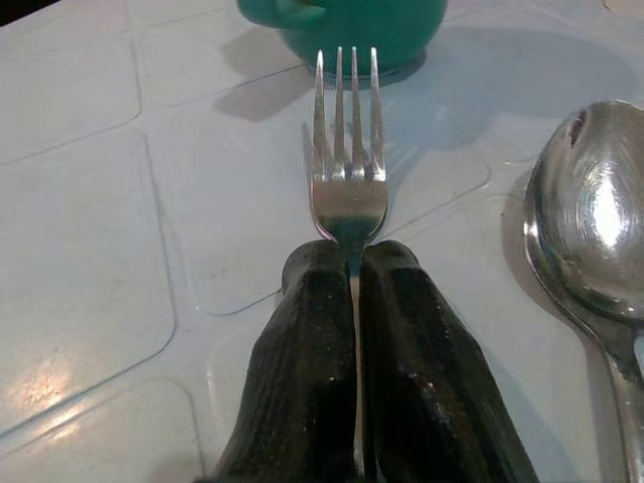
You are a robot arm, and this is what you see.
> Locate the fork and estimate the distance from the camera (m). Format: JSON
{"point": [348, 170], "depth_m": 0.13}
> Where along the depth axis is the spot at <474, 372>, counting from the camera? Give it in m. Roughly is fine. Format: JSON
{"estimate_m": 0.06}
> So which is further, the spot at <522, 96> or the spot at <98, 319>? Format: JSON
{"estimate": "spot at <522, 96>"}
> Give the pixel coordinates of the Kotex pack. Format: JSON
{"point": null}
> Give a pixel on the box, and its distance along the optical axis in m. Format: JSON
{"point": null, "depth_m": null}
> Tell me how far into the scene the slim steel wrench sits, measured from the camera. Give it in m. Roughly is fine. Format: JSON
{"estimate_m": null}
